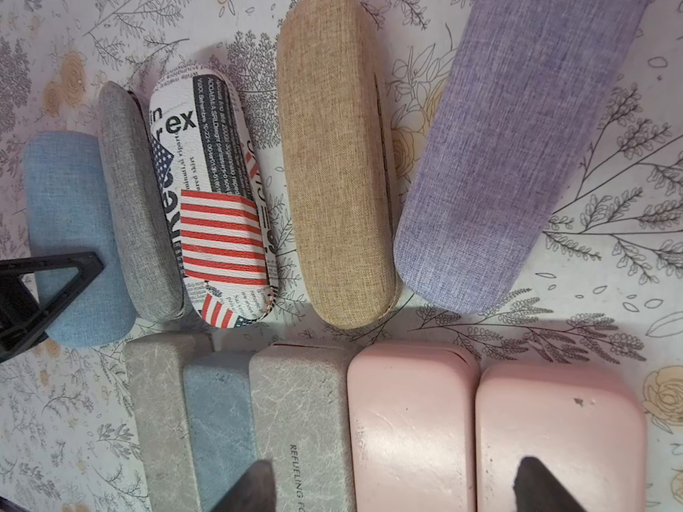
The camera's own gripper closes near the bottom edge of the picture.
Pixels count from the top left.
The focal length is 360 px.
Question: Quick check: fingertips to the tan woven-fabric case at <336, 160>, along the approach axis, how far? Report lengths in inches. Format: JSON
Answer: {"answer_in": 4.9}

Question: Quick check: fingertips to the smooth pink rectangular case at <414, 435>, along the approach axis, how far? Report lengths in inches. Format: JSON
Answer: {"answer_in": 2.8}

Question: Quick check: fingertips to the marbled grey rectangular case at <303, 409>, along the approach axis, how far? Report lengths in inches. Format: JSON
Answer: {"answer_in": 3.6}

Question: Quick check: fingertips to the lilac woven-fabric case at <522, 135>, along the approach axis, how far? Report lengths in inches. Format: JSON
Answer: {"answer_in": 3.8}

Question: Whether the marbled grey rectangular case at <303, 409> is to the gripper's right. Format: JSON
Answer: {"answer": false}

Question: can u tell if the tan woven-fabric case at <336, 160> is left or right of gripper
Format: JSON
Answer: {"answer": "left"}

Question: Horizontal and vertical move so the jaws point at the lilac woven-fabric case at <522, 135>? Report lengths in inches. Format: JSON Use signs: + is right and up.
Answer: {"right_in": 2.1, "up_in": 2.9}

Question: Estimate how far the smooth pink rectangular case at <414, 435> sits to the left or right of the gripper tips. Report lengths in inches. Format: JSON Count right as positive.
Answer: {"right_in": 0.4}

